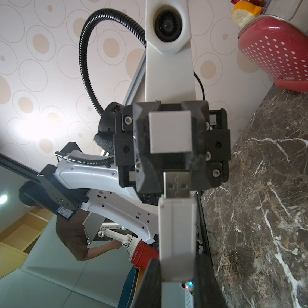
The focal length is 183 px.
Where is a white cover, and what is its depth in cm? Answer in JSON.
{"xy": [169, 131], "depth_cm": 7.8}
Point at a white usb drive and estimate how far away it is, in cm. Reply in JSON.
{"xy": [176, 228], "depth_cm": 8.6}
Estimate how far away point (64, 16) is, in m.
0.618
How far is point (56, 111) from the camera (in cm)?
71.9
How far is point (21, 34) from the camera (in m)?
0.635
